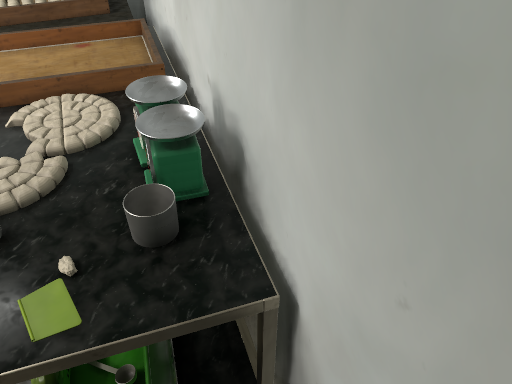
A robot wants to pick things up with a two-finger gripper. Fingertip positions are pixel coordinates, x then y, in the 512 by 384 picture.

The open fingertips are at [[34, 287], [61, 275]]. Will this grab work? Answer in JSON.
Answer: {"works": false, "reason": "misses"}

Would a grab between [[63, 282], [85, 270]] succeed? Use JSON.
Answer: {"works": false, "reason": "slips"}

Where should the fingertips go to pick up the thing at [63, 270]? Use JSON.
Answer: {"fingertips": [[54, 273], [79, 261]]}

